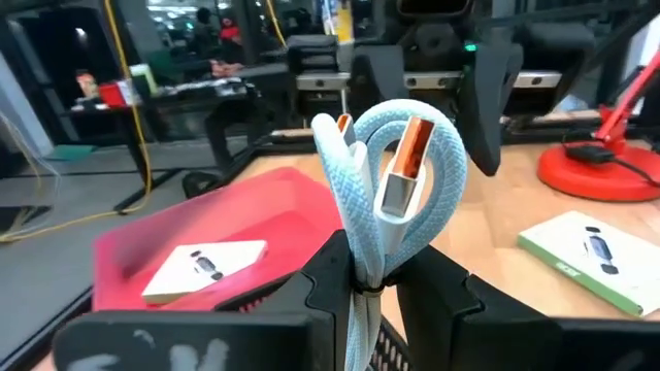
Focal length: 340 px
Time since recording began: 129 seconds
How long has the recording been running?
The recording has been running for 129 seconds.

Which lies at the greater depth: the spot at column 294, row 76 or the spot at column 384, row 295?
spot at column 384, row 295

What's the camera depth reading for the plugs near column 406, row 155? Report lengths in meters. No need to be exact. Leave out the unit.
0.07

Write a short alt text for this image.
Gripper holding a coiled cable above a workbench

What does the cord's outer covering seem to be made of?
Braided fabric

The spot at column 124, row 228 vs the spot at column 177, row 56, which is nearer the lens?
spot at column 124, row 228

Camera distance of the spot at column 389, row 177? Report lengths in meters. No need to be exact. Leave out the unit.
0.07

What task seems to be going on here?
The gripper seems to be picking up a bundled cable, perhaps to pack it with the boxes nearby.

